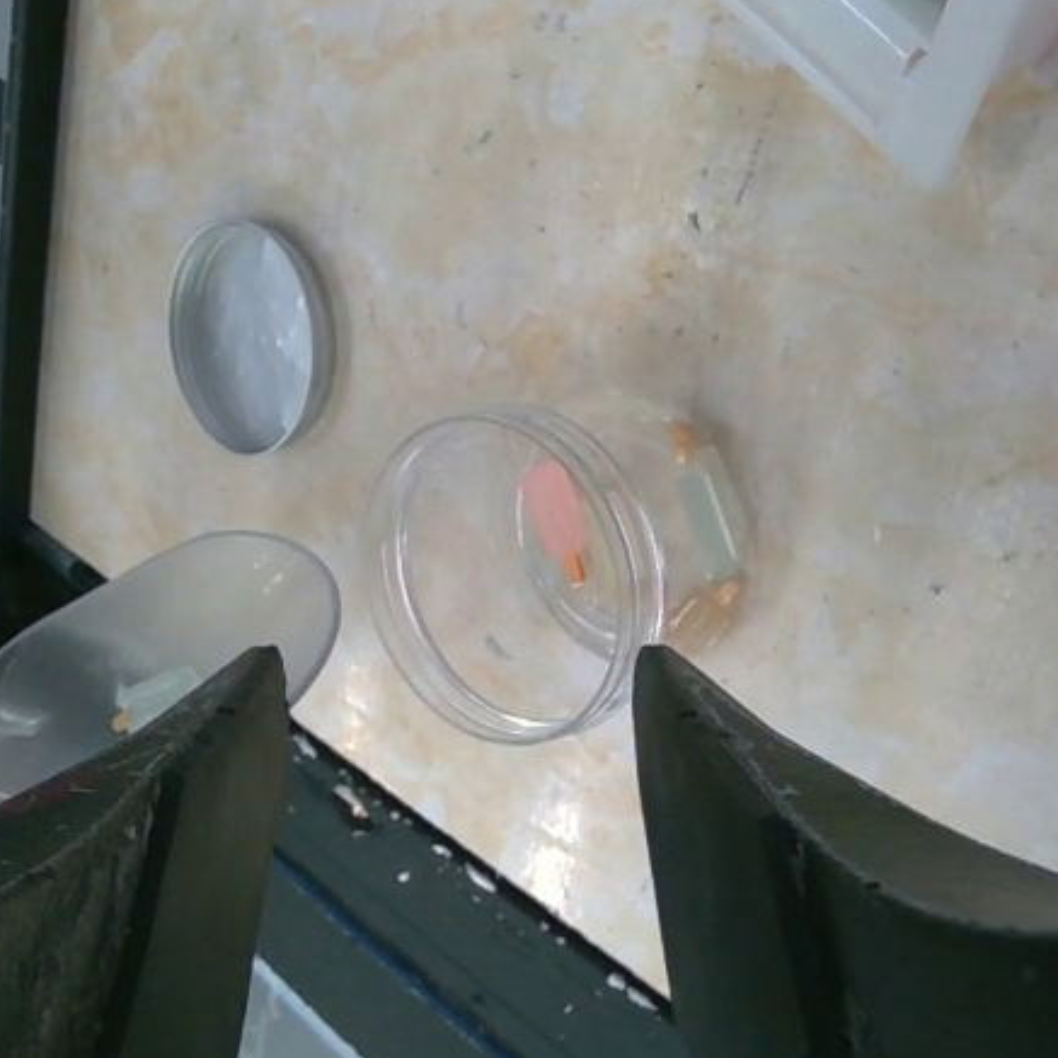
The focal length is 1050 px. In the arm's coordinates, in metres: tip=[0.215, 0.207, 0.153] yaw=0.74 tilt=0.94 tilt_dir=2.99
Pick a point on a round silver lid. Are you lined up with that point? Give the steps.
Round silver lid: at (255, 352)
Spot straight below the gripper: (848, 521)
Gap right in the image: about -0.227 m
Gap up in the image: about 0.034 m
Image right, in the arm's axes = (cos(yaw), sin(yaw)) = (cos(0.74), sin(0.74)) = (0.738, 0.674)
Image up, in the arm's axes = (-sin(yaw), cos(yaw)) = (-0.674, 0.738)
Move = gap right * image right + gap up * image up = -0.227 * (0.738, 0.674) + 0.034 * (-0.674, 0.738) = (-0.190, -0.128) m
Target = tip + move = (0.215, 0.207) + (-0.190, -0.128) = (0.025, 0.079) m
Length of the move = sqrt((-0.190)^2 + (-0.128)^2) = 0.229 m
Lined up (within 0.02 m)? 0.229 >= 0.02, so no
